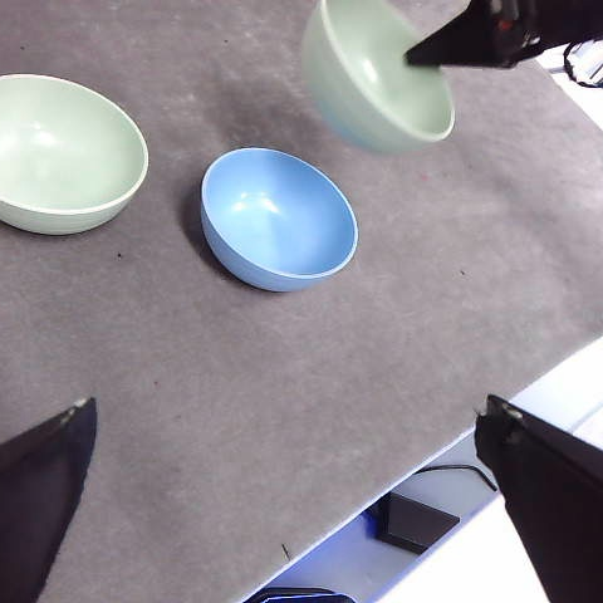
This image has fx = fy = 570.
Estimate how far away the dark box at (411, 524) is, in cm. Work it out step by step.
Real size: about 11.0 cm
Opposite edges: (402, 548), (420, 502)
Apparent size = sqrt((420 - 402)^2 + (548 - 502)^2) = 49 px
Distance from the camera = focal length * real size / apparent size = 570 * 11.0 / 49 = 128.0 cm
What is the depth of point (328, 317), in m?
0.50
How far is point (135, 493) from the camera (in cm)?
36.2
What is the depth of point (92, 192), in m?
0.46
